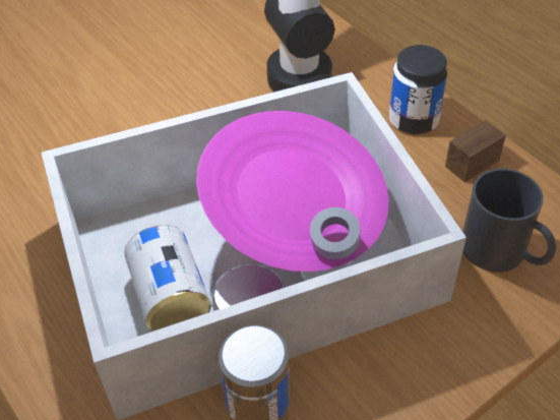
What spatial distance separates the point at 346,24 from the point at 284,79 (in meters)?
0.212

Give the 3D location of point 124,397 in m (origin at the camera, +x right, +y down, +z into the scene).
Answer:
(-0.158, 0.190, 0.803)

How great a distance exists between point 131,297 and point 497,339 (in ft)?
1.408

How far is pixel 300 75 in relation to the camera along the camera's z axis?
1142 millimetres

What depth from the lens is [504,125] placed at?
2.277m

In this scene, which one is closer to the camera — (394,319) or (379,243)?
(394,319)

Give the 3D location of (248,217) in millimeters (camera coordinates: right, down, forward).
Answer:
(-36, 8, 885)

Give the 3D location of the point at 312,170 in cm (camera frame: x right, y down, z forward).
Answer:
(4.0, -4.8, 94.0)

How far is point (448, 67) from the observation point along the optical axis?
8.071 ft

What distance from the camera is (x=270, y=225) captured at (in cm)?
88.5

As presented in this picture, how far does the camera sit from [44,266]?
3.170ft

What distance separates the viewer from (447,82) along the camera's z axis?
2.411 m

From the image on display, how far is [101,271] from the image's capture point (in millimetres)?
956

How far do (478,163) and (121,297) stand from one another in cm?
49.3

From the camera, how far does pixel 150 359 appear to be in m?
0.772

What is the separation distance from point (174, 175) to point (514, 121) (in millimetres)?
1542

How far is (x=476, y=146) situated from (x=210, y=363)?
1.500 feet

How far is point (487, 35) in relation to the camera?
256.9 centimetres

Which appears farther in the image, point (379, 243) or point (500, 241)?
point (379, 243)

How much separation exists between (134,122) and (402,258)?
502 mm

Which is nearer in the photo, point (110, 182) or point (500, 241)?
point (500, 241)
